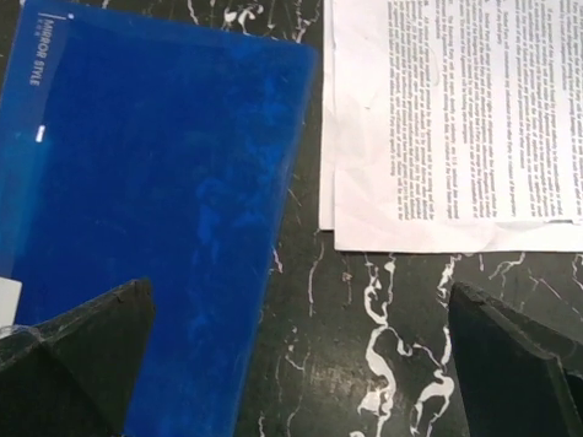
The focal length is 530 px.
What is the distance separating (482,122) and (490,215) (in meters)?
0.067

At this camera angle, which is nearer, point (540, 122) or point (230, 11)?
point (540, 122)

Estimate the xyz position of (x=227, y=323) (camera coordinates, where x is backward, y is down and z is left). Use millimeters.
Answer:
(-399, 78, 47)

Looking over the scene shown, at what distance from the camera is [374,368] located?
0.375 metres

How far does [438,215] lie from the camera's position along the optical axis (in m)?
0.371

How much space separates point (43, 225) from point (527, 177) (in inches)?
14.58

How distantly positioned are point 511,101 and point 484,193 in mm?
68

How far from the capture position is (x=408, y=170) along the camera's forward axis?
37.9 cm

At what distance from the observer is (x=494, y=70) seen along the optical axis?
372 mm

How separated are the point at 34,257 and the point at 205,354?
0.526 feet

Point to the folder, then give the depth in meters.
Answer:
(134, 189), 0.423 meters

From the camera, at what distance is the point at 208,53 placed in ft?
1.374

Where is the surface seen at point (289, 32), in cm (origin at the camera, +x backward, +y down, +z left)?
(-40.8, -14.1, 0.1)

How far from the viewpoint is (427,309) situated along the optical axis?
1.217 ft

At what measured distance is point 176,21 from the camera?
1.401 ft

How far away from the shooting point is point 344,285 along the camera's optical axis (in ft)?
1.262

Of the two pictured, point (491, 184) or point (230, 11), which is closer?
point (491, 184)

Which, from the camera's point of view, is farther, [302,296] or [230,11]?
[230,11]

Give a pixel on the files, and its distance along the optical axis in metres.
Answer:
[552, 92], 0.362 metres
